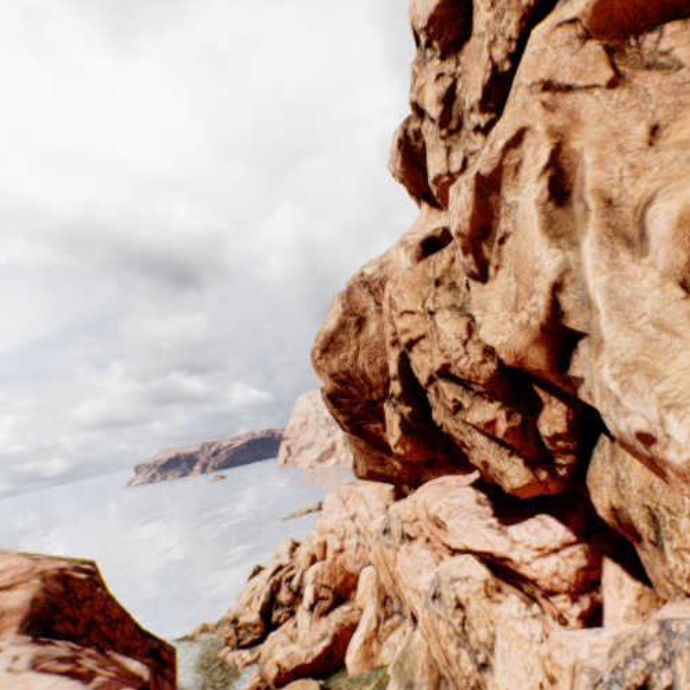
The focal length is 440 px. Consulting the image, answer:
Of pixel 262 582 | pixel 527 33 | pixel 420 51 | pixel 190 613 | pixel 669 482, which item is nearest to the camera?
pixel 669 482

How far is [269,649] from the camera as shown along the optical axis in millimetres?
33742

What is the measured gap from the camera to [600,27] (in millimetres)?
10480

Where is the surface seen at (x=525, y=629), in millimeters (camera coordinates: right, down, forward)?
(7159, 11179, 16577)

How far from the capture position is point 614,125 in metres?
9.29

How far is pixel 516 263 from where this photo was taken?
32.6 ft

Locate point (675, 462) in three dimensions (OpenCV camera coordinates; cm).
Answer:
(413, 146, 513)

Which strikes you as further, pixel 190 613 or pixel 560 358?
pixel 190 613

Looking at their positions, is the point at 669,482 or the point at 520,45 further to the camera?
the point at 520,45

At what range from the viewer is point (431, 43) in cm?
1540

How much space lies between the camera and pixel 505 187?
10178 millimetres

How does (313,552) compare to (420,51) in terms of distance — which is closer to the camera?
(420,51)

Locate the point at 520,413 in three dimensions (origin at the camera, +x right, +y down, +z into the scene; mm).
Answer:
(4805, 1869, 11591)

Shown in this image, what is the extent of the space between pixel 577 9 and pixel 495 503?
1693 centimetres

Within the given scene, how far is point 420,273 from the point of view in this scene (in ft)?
51.4

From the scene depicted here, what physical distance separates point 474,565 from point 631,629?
11061 millimetres

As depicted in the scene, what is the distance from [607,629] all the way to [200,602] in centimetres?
5292

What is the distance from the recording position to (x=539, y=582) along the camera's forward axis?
47.3 ft

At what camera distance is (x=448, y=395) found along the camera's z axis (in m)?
12.9

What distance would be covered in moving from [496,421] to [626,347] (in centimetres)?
591

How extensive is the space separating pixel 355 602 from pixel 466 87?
35.0 m

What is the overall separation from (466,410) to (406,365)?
3.67 meters

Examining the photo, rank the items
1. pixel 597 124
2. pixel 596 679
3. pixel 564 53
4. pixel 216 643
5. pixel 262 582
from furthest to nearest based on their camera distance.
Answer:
pixel 262 582, pixel 216 643, pixel 564 53, pixel 597 124, pixel 596 679
